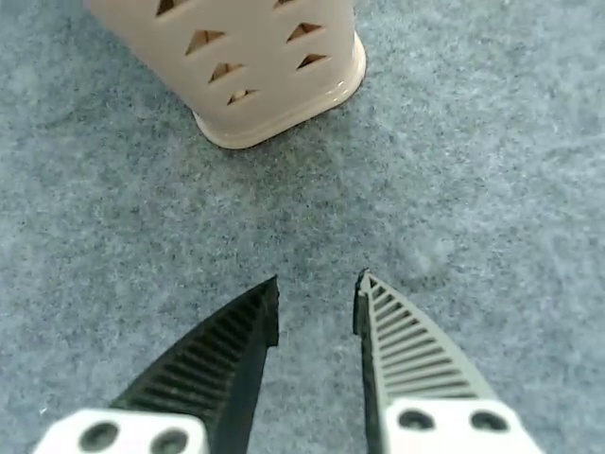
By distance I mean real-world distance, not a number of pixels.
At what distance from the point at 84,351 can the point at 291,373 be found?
0.081 metres

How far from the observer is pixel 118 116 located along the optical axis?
0.182 m

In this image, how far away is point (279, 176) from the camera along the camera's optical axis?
164mm

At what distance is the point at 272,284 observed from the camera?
12.9cm

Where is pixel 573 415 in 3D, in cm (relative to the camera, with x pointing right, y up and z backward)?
(8.4, -5.9, -13.2)

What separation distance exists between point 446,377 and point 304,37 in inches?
4.05

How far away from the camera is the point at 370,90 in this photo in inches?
6.46

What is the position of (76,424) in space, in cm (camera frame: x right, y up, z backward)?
(-3.9, -3.4, -7.4)

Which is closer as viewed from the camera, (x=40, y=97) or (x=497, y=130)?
(x=497, y=130)

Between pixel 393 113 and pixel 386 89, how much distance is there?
0.010 m

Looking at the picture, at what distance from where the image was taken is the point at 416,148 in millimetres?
157

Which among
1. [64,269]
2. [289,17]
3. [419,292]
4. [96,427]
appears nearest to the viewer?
[96,427]

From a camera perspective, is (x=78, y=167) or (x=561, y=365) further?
(x=78, y=167)

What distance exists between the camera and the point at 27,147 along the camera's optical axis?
18.7cm

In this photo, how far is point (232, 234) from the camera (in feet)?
0.534

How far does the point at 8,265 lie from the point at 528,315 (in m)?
0.199

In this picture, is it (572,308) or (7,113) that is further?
(7,113)

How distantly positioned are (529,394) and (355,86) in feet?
0.399

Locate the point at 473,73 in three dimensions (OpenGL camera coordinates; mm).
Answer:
(63, 56, -158)

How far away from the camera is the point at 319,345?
0.149m

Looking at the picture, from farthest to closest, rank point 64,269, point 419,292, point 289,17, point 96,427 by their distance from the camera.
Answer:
point 64,269, point 419,292, point 289,17, point 96,427

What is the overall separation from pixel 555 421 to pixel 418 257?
0.212 feet

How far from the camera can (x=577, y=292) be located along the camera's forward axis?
0.459 feet
